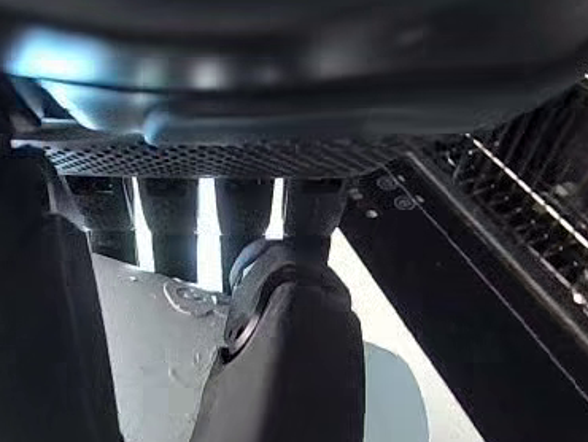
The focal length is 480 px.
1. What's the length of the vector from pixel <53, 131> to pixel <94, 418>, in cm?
4.3
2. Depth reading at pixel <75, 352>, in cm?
5.9
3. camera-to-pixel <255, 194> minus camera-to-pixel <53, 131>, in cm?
4.9
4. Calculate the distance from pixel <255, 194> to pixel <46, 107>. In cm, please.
6.3
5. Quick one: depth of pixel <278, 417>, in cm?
7.7
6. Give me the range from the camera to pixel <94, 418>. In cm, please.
6.2
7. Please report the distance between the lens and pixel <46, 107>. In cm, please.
5.9
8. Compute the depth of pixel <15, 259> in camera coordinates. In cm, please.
4.9
